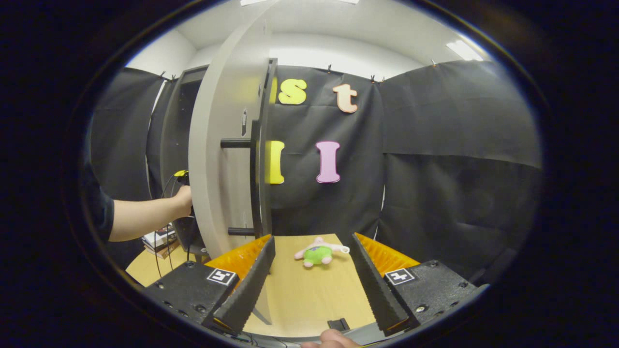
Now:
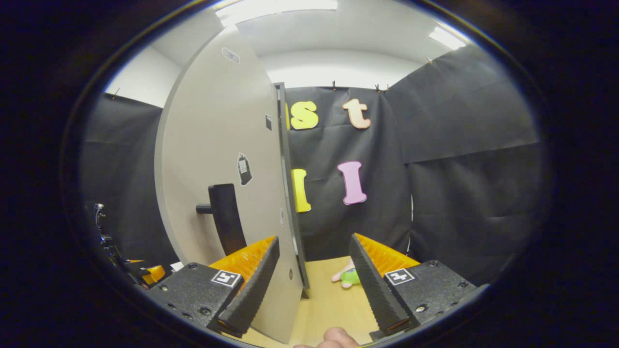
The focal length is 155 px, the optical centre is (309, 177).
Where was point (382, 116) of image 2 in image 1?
[370, 105]
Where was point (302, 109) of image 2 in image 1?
[292, 86]
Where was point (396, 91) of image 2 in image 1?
[391, 84]
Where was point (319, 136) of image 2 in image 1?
[303, 112]
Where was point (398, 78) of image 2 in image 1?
[395, 72]
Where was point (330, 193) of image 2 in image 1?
[304, 168]
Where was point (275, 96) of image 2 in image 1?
[267, 70]
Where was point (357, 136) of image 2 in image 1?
[341, 119]
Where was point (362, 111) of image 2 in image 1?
[352, 96]
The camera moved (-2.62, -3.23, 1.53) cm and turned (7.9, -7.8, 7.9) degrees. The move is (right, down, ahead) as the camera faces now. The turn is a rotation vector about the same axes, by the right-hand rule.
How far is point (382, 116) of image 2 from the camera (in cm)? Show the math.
In image 1: (370, 105)
Lens distortion: too large to triangulate
Depth by eye ≈ 90.2 cm
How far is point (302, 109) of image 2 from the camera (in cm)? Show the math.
In image 1: (292, 86)
Lens distortion: too large to triangulate
Depth by eye ≈ 93.2 cm
